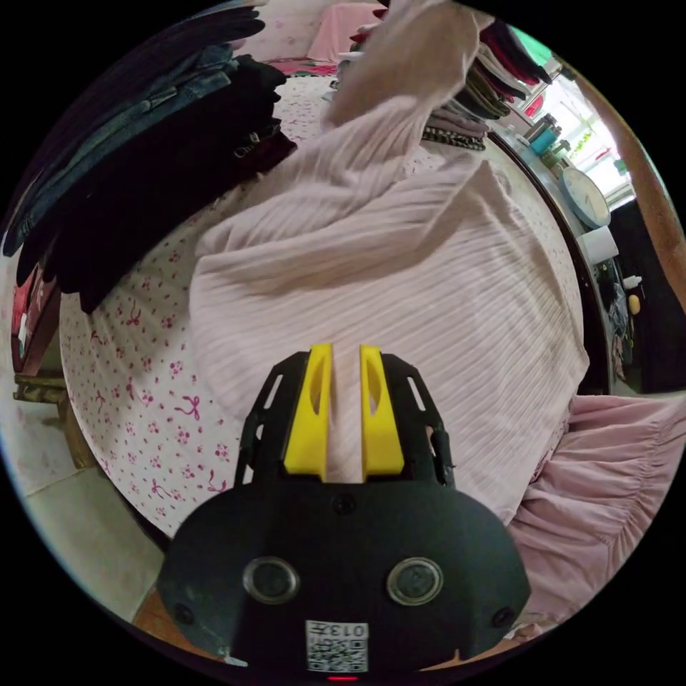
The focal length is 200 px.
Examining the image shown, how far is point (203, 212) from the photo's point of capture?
192 millimetres

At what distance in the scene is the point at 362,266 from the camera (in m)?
0.209

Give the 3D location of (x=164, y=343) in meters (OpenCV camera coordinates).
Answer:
(-0.207, -0.006, 0.175)

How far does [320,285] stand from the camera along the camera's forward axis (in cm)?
20.4

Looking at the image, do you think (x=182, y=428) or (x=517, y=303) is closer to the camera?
(x=182, y=428)

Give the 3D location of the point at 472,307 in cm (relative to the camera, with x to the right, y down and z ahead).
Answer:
(16.5, -5.3, 22.6)

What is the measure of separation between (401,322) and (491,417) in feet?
0.592

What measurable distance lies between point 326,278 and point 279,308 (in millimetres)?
59

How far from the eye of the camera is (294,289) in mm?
200

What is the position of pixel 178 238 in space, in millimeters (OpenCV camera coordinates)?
(-219, -145, 185)

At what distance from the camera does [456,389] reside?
212mm

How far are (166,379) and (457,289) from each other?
366 mm

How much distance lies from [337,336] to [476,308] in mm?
185

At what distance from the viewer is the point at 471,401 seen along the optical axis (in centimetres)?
21.3

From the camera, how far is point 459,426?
8.17 inches

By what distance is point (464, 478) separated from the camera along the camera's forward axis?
203 millimetres

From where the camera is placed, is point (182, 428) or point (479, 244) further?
point (479, 244)

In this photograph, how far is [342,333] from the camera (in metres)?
0.200

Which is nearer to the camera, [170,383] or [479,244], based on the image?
[170,383]

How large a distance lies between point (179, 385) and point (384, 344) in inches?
9.07

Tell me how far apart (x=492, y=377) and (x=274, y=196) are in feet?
1.216
